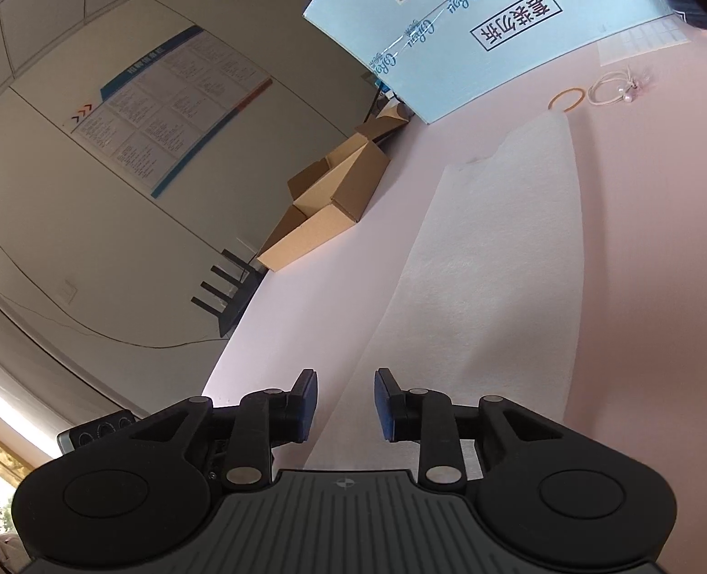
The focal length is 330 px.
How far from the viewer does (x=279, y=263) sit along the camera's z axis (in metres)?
0.634

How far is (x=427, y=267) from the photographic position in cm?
27.0

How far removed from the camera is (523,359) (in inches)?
5.98

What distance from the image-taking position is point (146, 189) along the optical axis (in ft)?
4.734

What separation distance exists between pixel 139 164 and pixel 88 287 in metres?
0.682

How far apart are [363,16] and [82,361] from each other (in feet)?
5.373

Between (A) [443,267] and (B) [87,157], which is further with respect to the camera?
(B) [87,157]

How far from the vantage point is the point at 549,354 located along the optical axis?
0.142 meters

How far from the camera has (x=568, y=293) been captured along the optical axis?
5.95 inches

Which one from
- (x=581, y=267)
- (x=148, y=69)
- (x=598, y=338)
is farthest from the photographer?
(x=148, y=69)

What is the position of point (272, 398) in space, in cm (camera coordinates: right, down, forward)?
(-2.4, 3.3, 9.6)

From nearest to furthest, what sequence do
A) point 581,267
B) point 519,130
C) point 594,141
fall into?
point 581,267
point 594,141
point 519,130

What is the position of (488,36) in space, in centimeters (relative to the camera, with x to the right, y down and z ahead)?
(17.7, -32.6, 32.5)

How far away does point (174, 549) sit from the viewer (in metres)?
0.032

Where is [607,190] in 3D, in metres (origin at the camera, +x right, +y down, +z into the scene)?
(0.156, -0.060, 0.159)

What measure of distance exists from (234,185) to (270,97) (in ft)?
2.339

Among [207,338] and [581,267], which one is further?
[207,338]

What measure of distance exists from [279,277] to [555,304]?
0.524 meters

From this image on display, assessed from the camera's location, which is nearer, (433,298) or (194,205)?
(433,298)

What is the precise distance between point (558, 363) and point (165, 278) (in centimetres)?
165.6

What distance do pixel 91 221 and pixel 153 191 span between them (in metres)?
0.363

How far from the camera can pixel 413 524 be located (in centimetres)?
4.1

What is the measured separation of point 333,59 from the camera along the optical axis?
7.475ft
